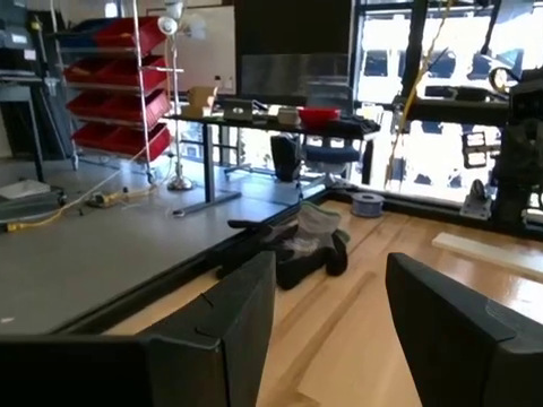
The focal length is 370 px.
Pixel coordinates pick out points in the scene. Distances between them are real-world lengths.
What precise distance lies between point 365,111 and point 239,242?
9.519 ft

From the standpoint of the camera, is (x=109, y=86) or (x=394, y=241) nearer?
(x=394, y=241)

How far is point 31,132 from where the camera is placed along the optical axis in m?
3.25

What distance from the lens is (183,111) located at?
2.77m

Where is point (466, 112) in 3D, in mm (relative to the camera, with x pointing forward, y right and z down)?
(977, 542, -253)

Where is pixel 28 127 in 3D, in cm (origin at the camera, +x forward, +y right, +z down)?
(323.9, -203.7, -64.3)

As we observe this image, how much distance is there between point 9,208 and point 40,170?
0.52m

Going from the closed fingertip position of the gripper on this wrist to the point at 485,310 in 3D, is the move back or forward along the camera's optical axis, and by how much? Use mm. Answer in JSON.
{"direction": "back", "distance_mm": 42}

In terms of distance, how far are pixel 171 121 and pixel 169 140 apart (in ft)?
0.65

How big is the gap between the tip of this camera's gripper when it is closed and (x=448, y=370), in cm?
4.5

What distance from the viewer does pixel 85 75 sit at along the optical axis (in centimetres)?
376.8

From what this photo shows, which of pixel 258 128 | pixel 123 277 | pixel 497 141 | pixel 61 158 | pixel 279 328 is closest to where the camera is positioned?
pixel 279 328

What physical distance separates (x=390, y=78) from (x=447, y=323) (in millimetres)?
3489

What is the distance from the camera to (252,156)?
3976mm

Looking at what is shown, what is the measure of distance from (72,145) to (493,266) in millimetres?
4506

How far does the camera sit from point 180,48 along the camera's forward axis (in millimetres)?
3543

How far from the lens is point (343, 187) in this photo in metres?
0.82

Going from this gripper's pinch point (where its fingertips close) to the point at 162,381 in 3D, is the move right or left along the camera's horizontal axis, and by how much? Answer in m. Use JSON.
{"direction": "left", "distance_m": 0.030}

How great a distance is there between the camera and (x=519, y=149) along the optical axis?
1.609ft

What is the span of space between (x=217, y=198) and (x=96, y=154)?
181.9 cm

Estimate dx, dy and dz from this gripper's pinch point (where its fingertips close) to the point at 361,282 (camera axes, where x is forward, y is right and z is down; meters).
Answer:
(0.362, 0.099, 0.082)

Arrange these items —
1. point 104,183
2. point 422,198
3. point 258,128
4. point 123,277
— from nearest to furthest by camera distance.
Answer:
point 422,198, point 123,277, point 258,128, point 104,183

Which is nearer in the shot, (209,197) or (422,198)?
(422,198)

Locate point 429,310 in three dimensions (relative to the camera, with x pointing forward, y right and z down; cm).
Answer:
(7.6, 3.4, 2.3)

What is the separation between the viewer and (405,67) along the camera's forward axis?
1.08m

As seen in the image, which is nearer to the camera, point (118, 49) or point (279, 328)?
point (279, 328)

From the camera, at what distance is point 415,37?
105.9 centimetres
